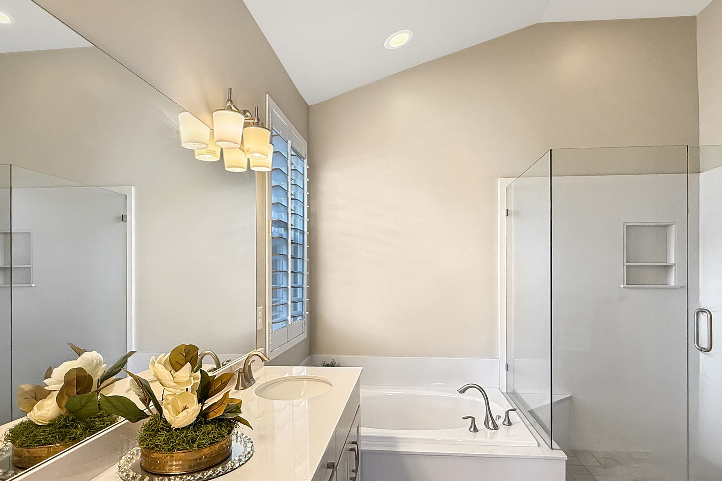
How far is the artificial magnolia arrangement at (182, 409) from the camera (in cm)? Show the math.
Edge pixels: (184, 344), (184, 473)
True span: about 28.4 cm
Span in pixels = 473 - 344 = 129 px
Focal length: about 440 px
Depth = focal length * true span / span in pixels = 440 * 28.4 / 129 = 96.9 cm
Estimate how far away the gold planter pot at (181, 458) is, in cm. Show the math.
Edge pixels: (140, 463), (231, 449)
True span: about 19.8 cm
Span in pixels = sqrt((231 - 140)^2 + (463 - 449)^2) = 92 px
Depth = focal length * true span / span in pixels = 440 * 19.8 / 92 = 94.7 cm
